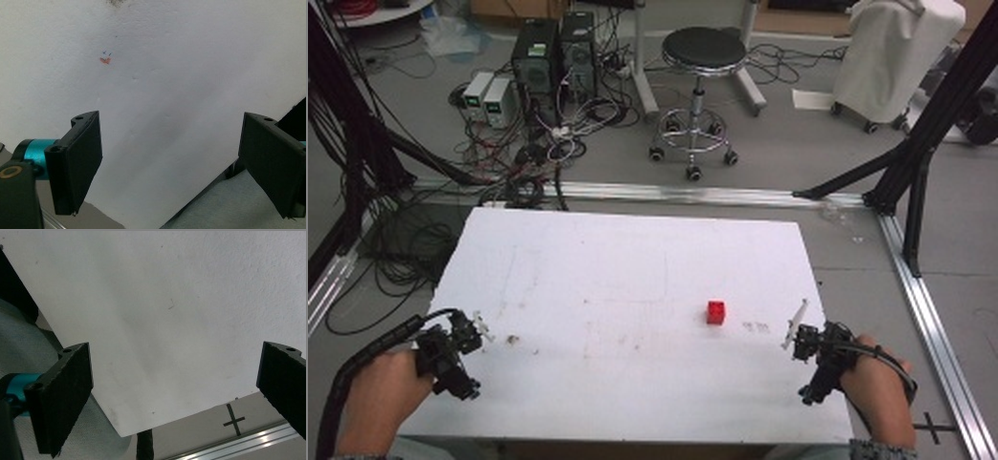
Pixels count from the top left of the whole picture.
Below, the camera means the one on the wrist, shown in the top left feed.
From the camera, how far is the board at <105, 59>, in centimetres? Leave out the unit.
16.9
Tell me how far into the scene point <226, 202> sits, measured from the camera. In centimetres, please. Leave out the unit.
22.1
What's the 3D distance point <103, 61> to the board at <105, 59>, in centimetres? Leave out the unit.
0.2
